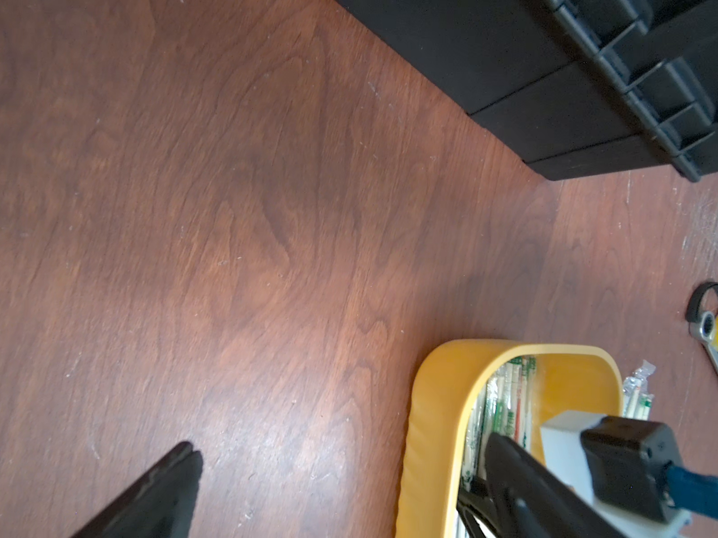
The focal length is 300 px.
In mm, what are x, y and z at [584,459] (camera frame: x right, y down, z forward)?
(113, 90, 155)

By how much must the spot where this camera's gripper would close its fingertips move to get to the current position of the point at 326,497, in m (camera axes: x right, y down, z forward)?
(-0.019, 0.100, 0.116)

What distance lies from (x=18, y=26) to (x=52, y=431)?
0.595ft

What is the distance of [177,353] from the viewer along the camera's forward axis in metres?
0.167

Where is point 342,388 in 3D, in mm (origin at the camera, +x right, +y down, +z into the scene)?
(-12, 79, 211)

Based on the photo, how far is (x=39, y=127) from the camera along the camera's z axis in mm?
138

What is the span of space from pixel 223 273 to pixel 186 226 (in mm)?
31

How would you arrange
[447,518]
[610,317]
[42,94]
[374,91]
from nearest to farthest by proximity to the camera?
[42,94] → [447,518] → [374,91] → [610,317]

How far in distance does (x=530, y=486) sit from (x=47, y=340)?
0.209m

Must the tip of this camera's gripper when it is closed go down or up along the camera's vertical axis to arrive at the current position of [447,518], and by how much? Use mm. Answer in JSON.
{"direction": "down", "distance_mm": 81}

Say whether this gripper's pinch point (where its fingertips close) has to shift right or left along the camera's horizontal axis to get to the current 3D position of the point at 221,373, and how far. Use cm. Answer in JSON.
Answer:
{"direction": "left", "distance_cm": 7.9}

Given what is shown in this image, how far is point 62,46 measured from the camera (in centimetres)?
14.0

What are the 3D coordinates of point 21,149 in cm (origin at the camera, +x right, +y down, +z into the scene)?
(-15.8, -5.3, 13.6)

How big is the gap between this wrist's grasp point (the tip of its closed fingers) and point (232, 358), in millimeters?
112

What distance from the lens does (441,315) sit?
243mm

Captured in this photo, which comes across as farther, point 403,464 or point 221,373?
point 403,464

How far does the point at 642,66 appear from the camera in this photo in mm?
147

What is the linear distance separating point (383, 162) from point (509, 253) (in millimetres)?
139

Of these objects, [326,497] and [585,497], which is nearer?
[585,497]

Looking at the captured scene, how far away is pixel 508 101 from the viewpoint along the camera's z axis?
207mm

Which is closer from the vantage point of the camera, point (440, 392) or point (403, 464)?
point (440, 392)

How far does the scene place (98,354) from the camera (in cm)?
15.2

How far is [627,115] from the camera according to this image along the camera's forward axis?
0.590 feet

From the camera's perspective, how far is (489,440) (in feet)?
0.318

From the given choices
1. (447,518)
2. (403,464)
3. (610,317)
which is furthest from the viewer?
(610,317)

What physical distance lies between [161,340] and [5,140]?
11.1 centimetres

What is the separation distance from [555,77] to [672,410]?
0.465 m
